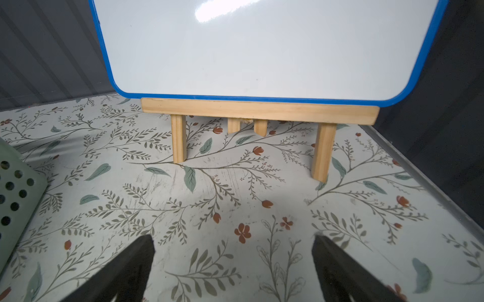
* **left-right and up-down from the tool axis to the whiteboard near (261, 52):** 20 millimetres right, 92 millimetres up
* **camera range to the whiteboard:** 138 millimetres
